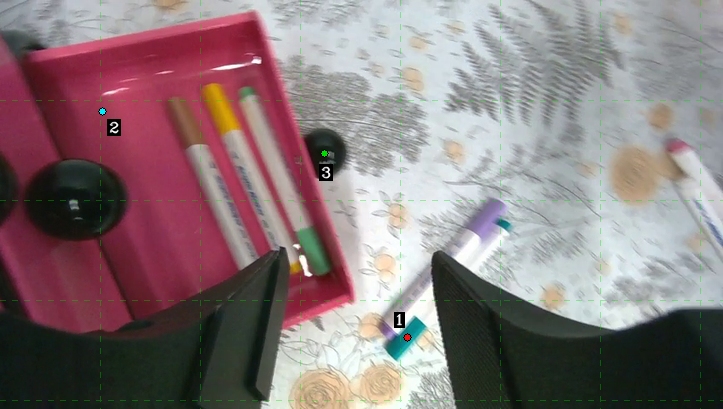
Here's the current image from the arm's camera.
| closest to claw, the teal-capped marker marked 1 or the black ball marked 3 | the black ball |
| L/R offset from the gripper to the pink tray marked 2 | 6 inches to the left |
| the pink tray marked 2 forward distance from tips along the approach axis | 4 inches |
